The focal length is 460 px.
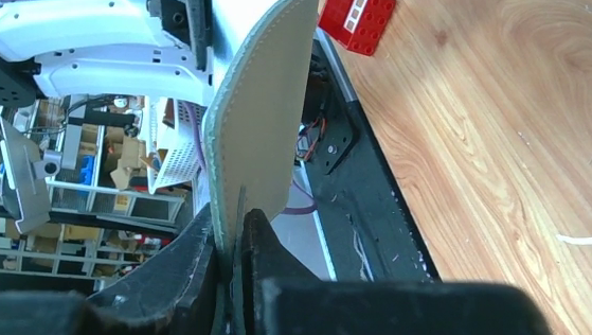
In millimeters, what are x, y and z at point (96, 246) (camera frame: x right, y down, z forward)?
(-2249, 890, 4944)

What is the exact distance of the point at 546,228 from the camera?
11.93 inches

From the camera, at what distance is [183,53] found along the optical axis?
47.8 cm

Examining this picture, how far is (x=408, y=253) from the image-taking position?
0.410m

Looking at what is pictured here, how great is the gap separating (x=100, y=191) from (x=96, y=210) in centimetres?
38.6

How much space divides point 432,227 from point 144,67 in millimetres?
326

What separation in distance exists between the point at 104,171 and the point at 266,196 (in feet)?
14.345

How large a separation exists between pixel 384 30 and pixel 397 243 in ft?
0.739

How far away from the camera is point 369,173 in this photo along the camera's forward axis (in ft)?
1.566

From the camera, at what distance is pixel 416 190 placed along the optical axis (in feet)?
1.356

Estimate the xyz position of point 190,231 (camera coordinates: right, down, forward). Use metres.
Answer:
(-0.027, 0.016, 0.112)

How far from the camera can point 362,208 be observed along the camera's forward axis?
0.477m

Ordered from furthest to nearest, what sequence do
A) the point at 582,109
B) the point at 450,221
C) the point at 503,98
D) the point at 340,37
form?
the point at 340,37
the point at 450,221
the point at 503,98
the point at 582,109

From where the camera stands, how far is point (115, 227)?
4166mm

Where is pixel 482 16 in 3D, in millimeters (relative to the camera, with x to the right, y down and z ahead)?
(148, -121, 376)

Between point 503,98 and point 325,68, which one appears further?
point 325,68

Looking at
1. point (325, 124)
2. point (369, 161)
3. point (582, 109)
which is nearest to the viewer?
point (582, 109)

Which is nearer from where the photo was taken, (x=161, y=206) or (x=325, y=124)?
(x=325, y=124)

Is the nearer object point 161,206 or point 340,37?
point 340,37

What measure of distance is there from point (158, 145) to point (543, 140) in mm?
834

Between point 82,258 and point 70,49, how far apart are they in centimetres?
514.0

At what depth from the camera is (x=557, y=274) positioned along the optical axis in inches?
11.52

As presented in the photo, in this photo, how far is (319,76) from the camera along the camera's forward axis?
56.9 centimetres
